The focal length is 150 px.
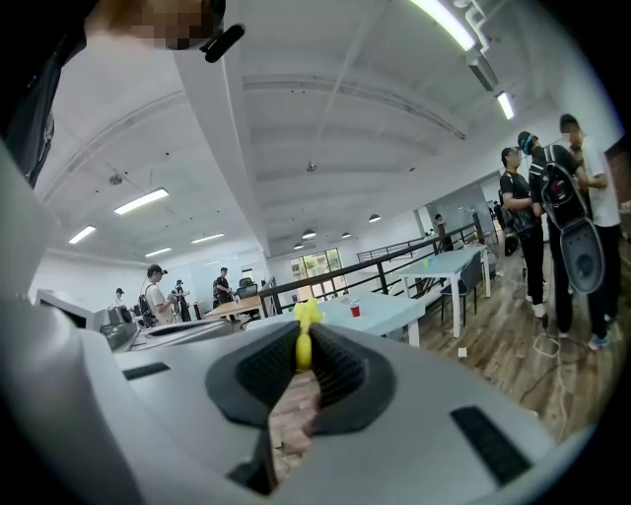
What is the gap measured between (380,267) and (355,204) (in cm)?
571.8

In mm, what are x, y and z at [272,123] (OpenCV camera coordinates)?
(-630, -2220, 2068)

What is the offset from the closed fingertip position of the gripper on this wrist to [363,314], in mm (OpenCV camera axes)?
(373, 368, 817)

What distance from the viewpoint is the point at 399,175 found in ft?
16.474

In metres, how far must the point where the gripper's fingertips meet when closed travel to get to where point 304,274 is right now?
7.617

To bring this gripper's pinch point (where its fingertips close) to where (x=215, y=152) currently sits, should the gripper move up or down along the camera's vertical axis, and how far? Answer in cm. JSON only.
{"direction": "up", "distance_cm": 81.9}

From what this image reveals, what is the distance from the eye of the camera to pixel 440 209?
14.556ft

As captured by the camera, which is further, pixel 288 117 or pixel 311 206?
pixel 311 206

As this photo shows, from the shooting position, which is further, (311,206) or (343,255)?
(343,255)

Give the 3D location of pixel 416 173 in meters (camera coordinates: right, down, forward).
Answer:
(4.014, -2.936, 4.450)

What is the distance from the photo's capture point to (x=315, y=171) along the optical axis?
152.16 inches

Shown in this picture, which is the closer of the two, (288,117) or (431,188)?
(288,117)

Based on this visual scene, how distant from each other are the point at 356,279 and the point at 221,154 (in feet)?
25.201

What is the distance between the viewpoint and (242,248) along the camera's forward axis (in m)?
5.495

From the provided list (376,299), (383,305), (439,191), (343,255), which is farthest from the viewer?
(343,255)

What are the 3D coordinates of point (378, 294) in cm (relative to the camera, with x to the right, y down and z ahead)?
(61.2, 37.9, 121.8)

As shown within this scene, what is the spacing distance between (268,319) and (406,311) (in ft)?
3.759

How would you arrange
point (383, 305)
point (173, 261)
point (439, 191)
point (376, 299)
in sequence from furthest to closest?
point (173, 261)
point (439, 191)
point (376, 299)
point (383, 305)

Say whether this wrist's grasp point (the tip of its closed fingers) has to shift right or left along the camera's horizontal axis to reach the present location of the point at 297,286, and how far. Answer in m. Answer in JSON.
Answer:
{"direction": "left", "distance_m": 0.122}

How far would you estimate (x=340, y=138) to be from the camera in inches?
110.27

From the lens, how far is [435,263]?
153.7cm

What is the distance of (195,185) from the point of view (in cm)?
283.1

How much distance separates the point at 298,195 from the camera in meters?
4.949

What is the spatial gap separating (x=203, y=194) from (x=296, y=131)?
2.773m

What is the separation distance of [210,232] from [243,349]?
21.151 ft

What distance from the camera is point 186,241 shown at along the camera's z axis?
4794 mm

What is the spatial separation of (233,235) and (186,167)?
11.157ft
